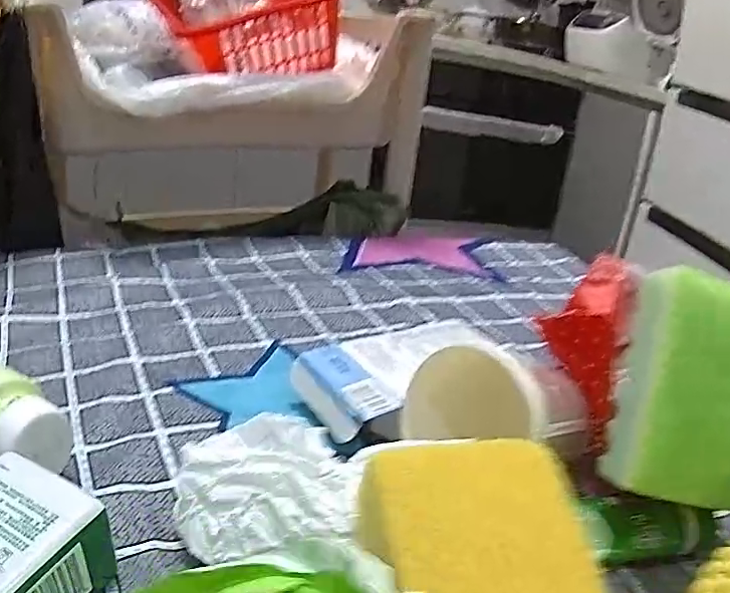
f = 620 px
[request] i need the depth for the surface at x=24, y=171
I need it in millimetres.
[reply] Approx. 463 millimetres.
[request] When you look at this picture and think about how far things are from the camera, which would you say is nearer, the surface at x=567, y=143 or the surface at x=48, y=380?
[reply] The surface at x=48, y=380.
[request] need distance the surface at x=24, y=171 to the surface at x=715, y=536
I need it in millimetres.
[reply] Approx. 550 millimetres.
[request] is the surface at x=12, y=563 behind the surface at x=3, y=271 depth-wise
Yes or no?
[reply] No.
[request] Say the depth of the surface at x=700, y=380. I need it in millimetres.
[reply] Approx. 233 millimetres.
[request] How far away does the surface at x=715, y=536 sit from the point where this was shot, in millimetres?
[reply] Approx. 256 millimetres.
